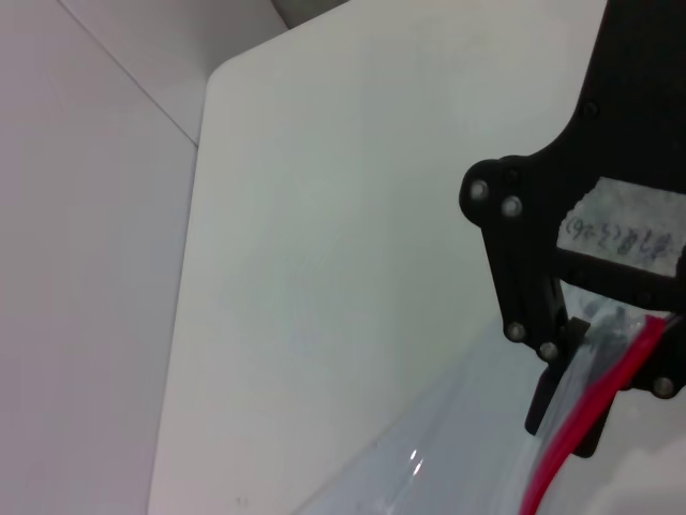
**Question:** Compute the depth of the point at (x=100, y=469) in camera coordinates. Answer in cm. A rough figure will do. Just the number.
**Answer:** 40

**Question:** Compute the depth of the point at (x=473, y=108) in camera coordinates. Answer in cm. A rough figure will do. Just the number.
**Answer:** 40

**Question:** Compute the depth of the point at (x=255, y=121) in camera coordinates. Answer in cm. A rough figure will do. Just the number.
**Answer:** 58

**Question:** Compute the depth of the point at (x=272, y=453) in camera coordinates. Answer in cm. A rough figure will do. Just the number.
**Answer:** 39

**Question:** Compute the depth of the point at (x=358, y=288) in camera coordinates. Answer in cm. A rough figure will do. Just the number.
**Answer:** 41

**Question:** Compute the depth of the point at (x=191, y=243) in camera coordinates. Answer in cm. A rough figure will do. Just the number.
**Answer:** 54

**Question:** The point at (x=255, y=121) is how far from the point at (x=131, y=63), in cm? A rough figure will do. Just the number.
**Answer:** 11

**Question:** Quick one: depth of the point at (x=131, y=63), in cm? A rough figure will do. Just the number.
**Answer:** 54

